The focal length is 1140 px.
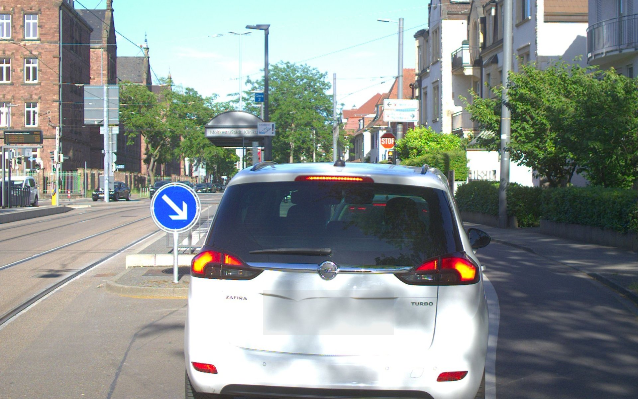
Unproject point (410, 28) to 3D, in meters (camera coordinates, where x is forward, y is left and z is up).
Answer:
(59.35, -4.86, 8.64)

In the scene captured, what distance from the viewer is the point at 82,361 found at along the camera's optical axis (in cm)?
959

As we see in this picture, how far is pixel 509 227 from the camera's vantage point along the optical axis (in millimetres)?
34442

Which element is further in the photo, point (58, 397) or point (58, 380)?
point (58, 380)

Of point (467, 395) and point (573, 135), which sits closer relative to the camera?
point (467, 395)

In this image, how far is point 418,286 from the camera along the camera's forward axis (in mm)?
6201

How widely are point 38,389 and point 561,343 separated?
17.4 feet

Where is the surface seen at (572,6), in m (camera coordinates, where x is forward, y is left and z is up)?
(49.56, -11.11, 8.19)

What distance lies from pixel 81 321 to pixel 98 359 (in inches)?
106

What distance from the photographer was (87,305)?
14113mm

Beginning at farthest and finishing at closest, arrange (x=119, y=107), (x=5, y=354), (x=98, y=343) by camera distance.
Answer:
(x=119, y=107) → (x=98, y=343) → (x=5, y=354)

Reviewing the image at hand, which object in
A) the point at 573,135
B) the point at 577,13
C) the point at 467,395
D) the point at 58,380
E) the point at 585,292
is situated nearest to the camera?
the point at 467,395

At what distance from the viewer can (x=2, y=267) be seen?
19.4m

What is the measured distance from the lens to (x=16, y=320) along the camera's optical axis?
12.4 metres

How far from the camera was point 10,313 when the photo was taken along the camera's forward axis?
42.7 feet

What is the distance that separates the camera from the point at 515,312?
44.8 ft

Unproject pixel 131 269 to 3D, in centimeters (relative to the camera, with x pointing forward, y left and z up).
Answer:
(1902, 310, -122)

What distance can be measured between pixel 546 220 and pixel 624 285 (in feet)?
57.5

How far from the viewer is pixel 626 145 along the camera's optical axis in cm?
2963

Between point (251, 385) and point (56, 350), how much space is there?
4391 millimetres

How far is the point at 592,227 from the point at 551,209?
22.4 feet

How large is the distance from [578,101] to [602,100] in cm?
169
